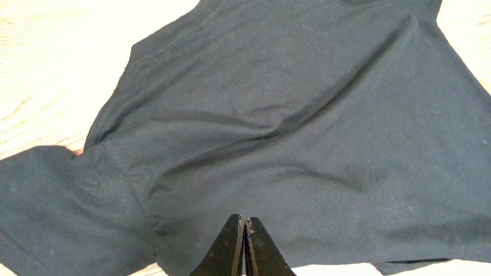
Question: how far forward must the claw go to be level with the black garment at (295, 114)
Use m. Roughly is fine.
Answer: 0.22 m.

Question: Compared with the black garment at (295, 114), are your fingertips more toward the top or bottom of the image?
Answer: Bottom.

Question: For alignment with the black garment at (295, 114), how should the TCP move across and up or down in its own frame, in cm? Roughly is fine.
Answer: Right 6 cm, down 4 cm.

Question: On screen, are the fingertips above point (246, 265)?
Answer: Yes.

